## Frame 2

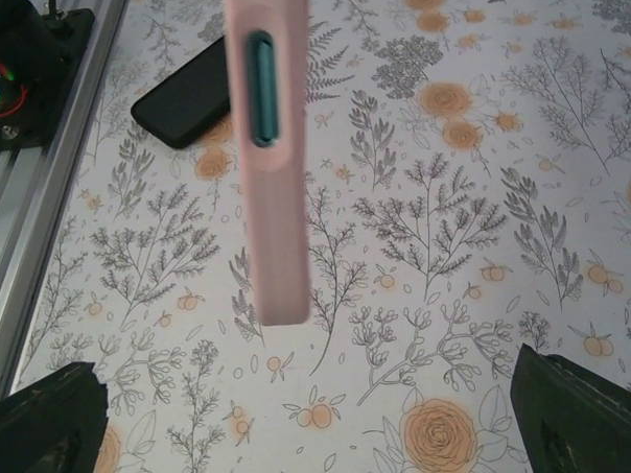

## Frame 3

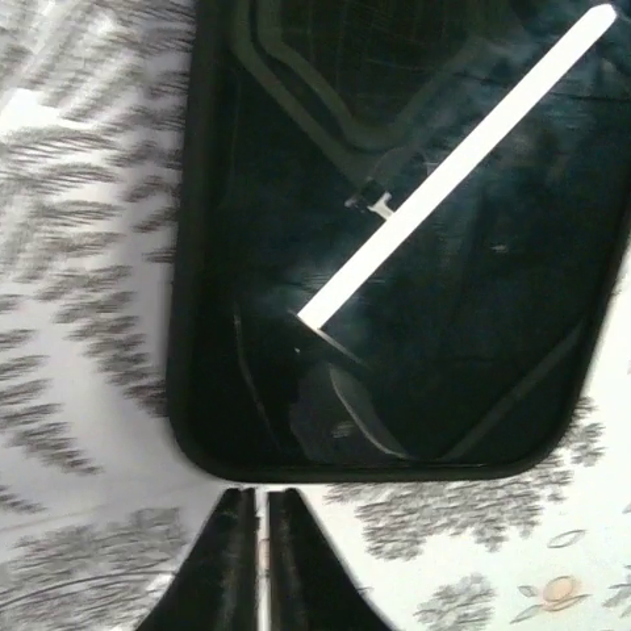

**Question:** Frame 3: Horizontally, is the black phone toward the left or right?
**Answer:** right

